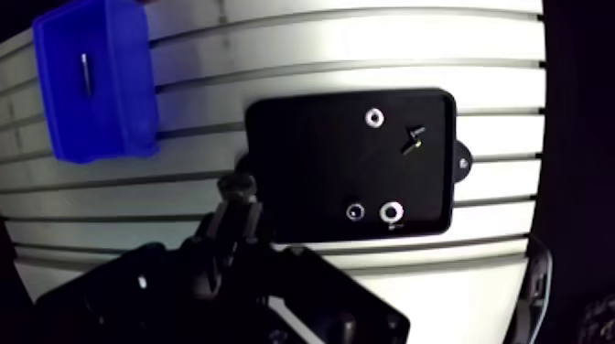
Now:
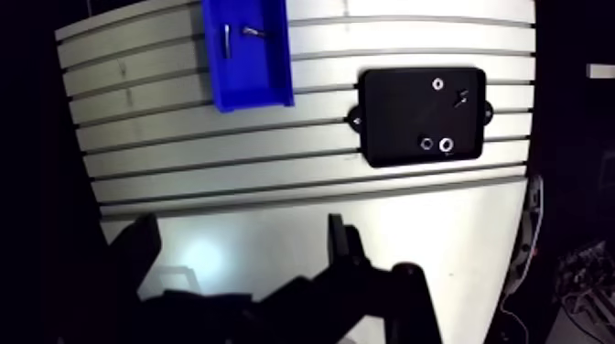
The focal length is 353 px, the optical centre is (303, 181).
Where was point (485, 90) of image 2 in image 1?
[455, 126]
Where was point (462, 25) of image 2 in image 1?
[414, 20]
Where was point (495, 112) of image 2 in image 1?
[476, 160]
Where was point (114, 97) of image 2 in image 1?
[7, 138]
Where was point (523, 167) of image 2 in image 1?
[524, 242]
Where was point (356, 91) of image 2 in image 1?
[244, 134]
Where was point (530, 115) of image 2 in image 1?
[537, 163]
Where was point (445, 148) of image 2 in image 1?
[389, 217]
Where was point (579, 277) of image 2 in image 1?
[608, 329]
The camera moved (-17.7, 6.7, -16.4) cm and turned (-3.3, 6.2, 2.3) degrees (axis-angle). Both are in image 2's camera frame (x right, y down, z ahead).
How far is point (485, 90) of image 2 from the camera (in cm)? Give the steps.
Same point in image 1: (455, 126)
Lens distortion: too large to triangulate
Estimated depth ≈ 48.3 cm
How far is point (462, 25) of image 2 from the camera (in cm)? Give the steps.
Same point in image 1: (414, 20)
Lens distortion: too large to triangulate
Estimated depth ≈ 45.9 cm
